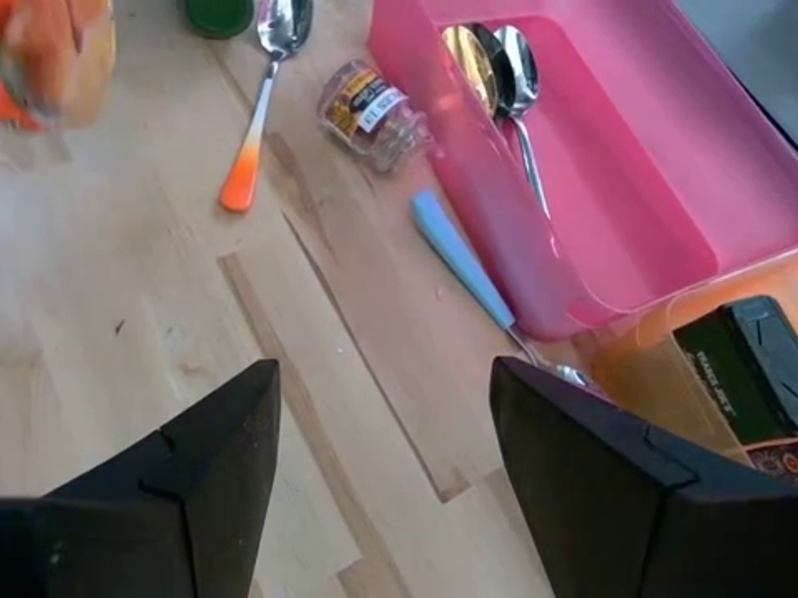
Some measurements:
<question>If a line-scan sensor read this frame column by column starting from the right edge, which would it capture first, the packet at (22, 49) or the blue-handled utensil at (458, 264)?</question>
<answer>The blue-handled utensil</answer>
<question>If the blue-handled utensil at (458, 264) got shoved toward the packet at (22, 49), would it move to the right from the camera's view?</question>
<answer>No</answer>
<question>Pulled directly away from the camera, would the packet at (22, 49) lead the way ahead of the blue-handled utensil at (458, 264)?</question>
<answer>No</answer>
